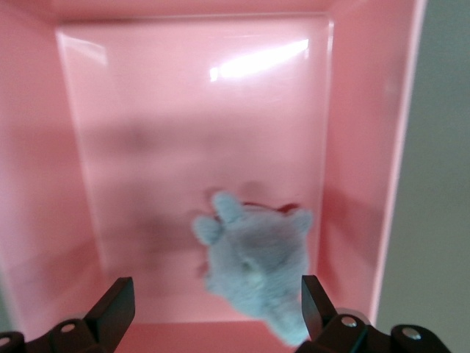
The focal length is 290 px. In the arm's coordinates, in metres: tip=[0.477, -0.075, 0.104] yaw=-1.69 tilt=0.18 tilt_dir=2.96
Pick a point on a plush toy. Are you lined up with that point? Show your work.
Plush toy: pixel (258, 257)
Going straight down, the gripper lands at: (223, 228)
Gap right in the image ≈ 0.027 m
Gap up in the image ≈ -0.013 m
Image right, in the arm's axes = (cos(yaw), sin(yaw)) = (cos(-1.69), sin(-1.69)) = (-0.119, -0.993)
Image up, in the arm's axes = (-sin(yaw), cos(yaw)) = (0.993, -0.119)
Move = gap right × image right + gap up × image up = 0.027 × (-0.119, -0.993) + (-0.013) × (0.993, -0.119) = (-0.016, -0.025) m
New position = tip + move = (0.477, -0.075) + (-0.016, -0.025) = (0.461, -0.100) m
Distance to move = √((-0.016)² + (-0.025)²) = 0.030 m
Lined up (within 0.02 m)? 0.030 ≥ 0.02, so no
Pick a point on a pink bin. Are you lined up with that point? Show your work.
Pink bin: pixel (142, 107)
Going straight down, the gripper lands at: (223, 228)
Gap right in the image ≈ -0.067 m
Gap up in the image ≈ 0.094 m
Image right, in the arm's axes = (cos(yaw), sin(yaw)) = (cos(-1.69), sin(-1.69)) = (-0.119, -0.993)
Image up, in the arm's axes = (-sin(yaw), cos(yaw)) = (0.993, -0.119)
Move = gap right × image right + gap up × image up = -0.067 × (-0.119, -0.993) + 0.094 × (0.993, -0.119) = (0.101, 0.055) m
New position = tip + move = (0.477, -0.075) + (0.101, 0.055) = (0.578, -0.020) m
Distance to move = √(0.101² + 0.055²) = 0.115 m
Lined up (within 0.02 m)? 0.115 ≥ 0.02, so no
